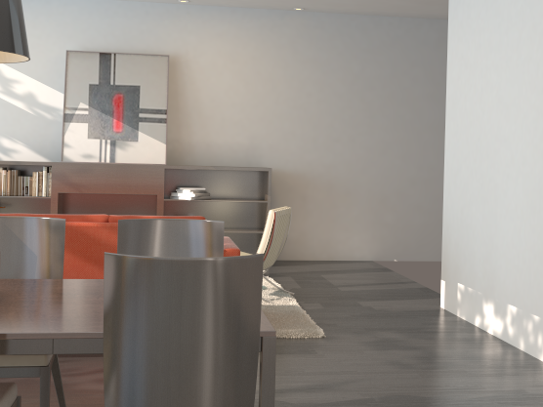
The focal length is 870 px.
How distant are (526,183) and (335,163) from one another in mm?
5248

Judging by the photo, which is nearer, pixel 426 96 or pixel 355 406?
pixel 355 406

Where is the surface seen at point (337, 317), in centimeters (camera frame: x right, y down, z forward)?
(53, 92, 701)

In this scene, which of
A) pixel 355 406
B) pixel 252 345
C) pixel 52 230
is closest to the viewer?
pixel 252 345

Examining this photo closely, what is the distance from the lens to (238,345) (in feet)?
8.57

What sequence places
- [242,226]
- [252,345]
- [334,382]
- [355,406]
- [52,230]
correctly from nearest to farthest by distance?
[252,345]
[52,230]
[355,406]
[334,382]
[242,226]

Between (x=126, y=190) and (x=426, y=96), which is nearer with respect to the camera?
(x=126, y=190)

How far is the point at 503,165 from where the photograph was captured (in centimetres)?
624

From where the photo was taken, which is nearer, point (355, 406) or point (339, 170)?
point (355, 406)

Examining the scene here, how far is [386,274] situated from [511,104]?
3976mm

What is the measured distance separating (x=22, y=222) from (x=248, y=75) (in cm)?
706

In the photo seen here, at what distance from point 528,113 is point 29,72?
6.63 m

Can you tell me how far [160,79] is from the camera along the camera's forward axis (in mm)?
10466

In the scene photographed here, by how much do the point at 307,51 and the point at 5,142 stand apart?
3820mm

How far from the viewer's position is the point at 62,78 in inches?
414

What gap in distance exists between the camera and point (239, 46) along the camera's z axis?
10.8 metres

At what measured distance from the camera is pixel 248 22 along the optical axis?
1075cm

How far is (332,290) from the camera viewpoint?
8.48m

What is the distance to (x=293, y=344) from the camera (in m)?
5.98

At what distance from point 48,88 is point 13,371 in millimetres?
7521

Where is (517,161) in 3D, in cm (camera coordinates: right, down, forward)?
(173, -29, 600)

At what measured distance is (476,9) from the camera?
6821 millimetres

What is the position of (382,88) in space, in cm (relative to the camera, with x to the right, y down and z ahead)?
(142, -148, 1101)
